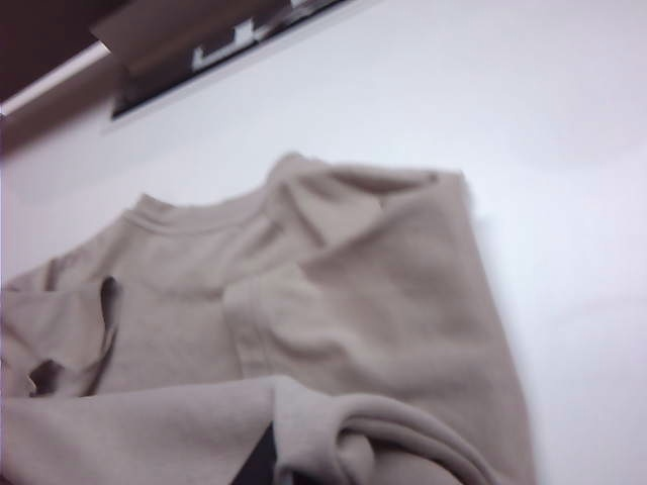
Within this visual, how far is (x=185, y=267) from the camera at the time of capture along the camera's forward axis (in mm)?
365

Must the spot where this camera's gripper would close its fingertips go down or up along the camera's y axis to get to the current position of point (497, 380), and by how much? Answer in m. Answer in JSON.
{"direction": "down", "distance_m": 0.022}

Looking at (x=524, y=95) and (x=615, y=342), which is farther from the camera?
(x=524, y=95)

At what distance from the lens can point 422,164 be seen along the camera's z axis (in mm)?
294

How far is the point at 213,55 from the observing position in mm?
481

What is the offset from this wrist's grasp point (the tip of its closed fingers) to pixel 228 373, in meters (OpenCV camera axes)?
(-0.057, 0.050, 0.209)

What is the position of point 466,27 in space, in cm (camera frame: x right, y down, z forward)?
(9.5, -14.8, 32.1)

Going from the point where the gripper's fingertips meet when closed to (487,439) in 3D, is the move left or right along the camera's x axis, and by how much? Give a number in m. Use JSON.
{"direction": "right", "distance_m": 0.074}

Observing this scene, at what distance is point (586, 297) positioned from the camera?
0.710 feet

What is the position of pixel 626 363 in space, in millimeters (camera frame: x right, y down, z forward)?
(128, 53, 199)

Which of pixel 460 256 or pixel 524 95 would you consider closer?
pixel 460 256

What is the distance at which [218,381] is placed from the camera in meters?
0.306

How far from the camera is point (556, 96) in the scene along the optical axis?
26.6cm

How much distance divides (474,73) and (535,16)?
50 millimetres

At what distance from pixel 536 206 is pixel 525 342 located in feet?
0.238

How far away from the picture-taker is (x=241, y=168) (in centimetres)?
38.4

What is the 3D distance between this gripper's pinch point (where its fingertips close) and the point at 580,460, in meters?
0.161

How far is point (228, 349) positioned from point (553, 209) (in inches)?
8.57

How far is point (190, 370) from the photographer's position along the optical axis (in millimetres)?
322

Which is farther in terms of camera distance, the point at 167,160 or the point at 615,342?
the point at 167,160

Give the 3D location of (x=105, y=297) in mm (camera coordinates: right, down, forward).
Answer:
(-193, 49, 400)

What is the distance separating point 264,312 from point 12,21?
20.30 inches

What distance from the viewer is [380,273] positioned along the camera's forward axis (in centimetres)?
25.6

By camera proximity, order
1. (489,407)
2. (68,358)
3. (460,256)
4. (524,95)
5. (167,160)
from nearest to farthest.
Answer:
(489,407) < (460,256) < (524,95) < (68,358) < (167,160)

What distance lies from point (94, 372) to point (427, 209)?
29.7cm

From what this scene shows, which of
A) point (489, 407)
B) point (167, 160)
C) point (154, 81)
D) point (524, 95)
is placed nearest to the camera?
point (489, 407)

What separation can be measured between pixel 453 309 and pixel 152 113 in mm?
408
